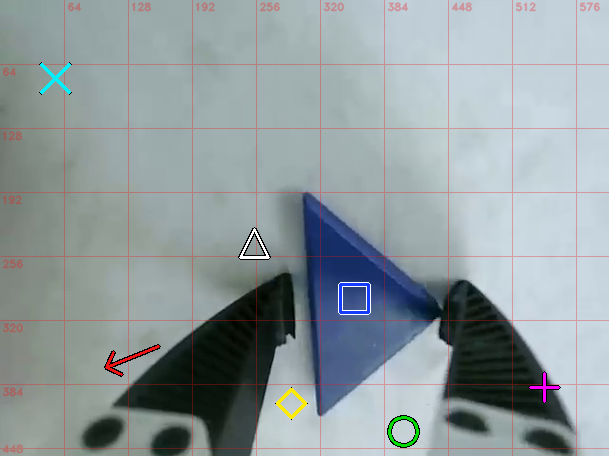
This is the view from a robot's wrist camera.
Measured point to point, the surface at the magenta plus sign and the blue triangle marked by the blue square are 4.7 centimeters apart.
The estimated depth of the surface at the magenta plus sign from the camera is 8.3 centimeters.
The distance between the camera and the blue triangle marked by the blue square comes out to 11.3 centimeters.
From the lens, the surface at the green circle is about 13.8 centimeters away.
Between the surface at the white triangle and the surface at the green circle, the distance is 8.0 centimeters.
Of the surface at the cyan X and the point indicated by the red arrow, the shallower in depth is the surface at the cyan X.
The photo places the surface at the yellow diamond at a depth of 13.4 centimeters.
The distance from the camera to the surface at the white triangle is 11.2 centimeters.
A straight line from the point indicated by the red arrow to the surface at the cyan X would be 8.2 centimeters long.
